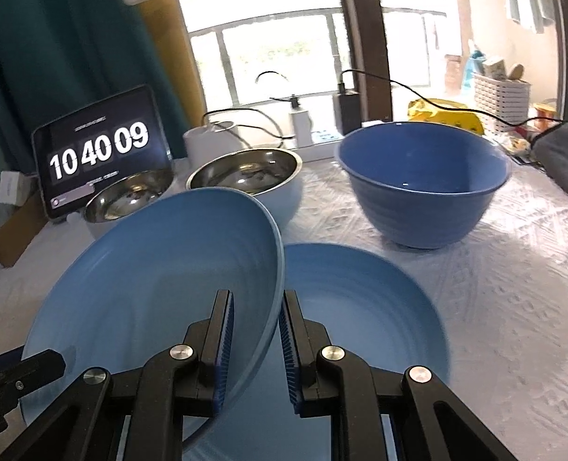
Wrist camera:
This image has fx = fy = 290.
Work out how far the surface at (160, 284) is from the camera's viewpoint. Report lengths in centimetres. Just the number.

17.5

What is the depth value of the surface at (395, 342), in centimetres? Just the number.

16.5

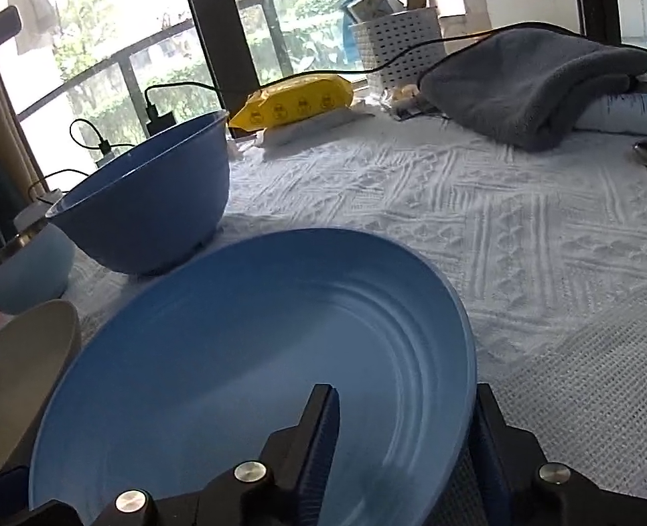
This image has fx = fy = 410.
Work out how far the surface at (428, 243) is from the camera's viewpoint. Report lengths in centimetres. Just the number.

21.3

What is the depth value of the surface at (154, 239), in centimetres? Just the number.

26.6

